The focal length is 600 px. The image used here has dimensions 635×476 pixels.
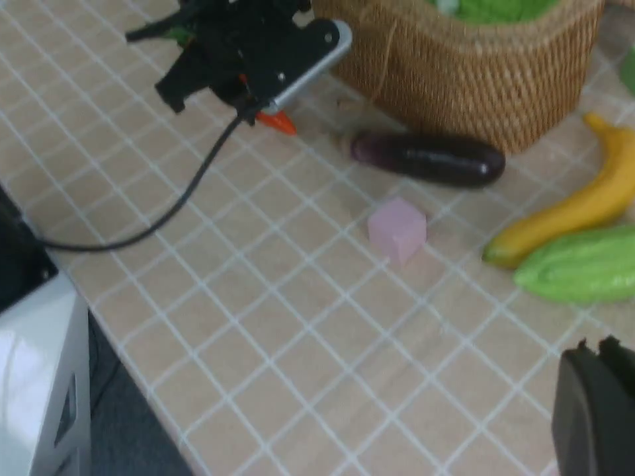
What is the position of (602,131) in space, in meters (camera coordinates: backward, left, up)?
(-0.524, -0.255, 0.095)

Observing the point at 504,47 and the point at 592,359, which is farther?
the point at 504,47

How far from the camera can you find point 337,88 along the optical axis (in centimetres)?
63.8

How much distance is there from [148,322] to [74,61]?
381 mm

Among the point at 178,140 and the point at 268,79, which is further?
the point at 178,140

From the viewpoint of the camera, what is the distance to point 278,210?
554 millimetres

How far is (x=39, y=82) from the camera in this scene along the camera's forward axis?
716 millimetres

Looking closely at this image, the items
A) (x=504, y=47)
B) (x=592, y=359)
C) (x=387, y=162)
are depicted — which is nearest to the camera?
(x=592, y=359)

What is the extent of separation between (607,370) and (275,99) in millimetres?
374

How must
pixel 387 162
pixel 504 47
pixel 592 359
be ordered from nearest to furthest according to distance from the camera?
pixel 592 359 → pixel 504 47 → pixel 387 162

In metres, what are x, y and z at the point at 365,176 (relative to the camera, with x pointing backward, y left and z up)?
(-0.561, -0.045, 0.057)

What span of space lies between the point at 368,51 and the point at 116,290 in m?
0.311

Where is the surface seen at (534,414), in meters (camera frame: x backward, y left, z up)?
(-0.413, -0.153, -0.125)

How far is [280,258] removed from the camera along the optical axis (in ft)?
1.714

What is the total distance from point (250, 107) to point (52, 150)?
11.24 inches

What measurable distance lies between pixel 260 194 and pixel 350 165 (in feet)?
0.293

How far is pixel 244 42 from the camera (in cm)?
44.5

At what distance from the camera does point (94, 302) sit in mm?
527

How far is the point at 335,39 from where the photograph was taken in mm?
431

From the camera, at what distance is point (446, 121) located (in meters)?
0.519

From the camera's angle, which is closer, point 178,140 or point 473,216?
point 473,216

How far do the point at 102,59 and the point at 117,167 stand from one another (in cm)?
18.1

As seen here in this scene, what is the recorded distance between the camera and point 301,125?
0.613m
